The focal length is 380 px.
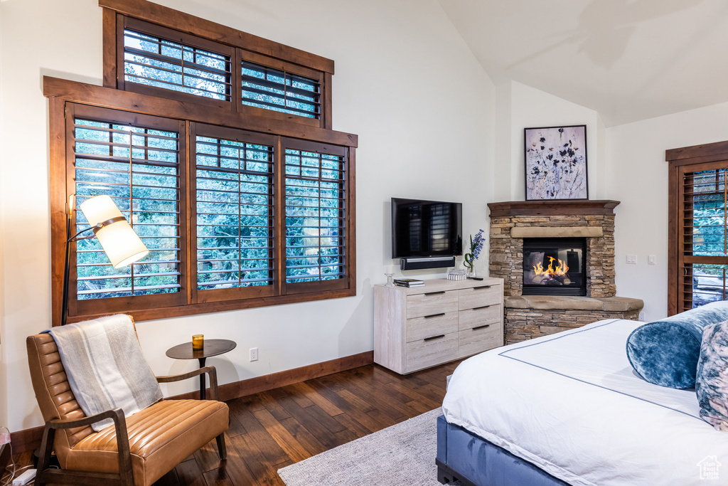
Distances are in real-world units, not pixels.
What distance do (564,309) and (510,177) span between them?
1698 millimetres

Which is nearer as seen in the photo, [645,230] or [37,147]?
[37,147]

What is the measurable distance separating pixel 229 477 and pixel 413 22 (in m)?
4.37

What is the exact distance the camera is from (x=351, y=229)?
3652mm

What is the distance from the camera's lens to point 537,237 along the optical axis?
465 centimetres

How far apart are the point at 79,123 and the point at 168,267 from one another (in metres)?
1.08

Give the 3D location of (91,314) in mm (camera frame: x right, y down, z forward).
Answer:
(-1767, 461, 2480)

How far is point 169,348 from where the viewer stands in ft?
9.01

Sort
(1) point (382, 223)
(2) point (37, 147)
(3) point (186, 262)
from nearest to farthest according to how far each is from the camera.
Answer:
1. (2) point (37, 147)
2. (3) point (186, 262)
3. (1) point (382, 223)

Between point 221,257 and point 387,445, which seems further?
point 221,257

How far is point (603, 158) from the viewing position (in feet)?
15.4

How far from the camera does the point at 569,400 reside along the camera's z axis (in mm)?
1480

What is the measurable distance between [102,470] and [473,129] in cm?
467

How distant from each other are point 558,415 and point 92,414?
2.06 metres

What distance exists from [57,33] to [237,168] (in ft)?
4.34

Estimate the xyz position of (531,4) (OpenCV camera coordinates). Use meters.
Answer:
(1.69, -2.40, 3.86)

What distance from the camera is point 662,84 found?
3.93 meters

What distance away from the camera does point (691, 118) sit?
4.03 meters

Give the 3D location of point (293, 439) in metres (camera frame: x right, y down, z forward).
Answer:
(-0.44, 1.24, 2.42)

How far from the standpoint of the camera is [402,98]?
403 cm

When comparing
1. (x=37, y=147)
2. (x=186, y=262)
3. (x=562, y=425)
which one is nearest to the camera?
(x=562, y=425)

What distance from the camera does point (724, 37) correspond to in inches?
130
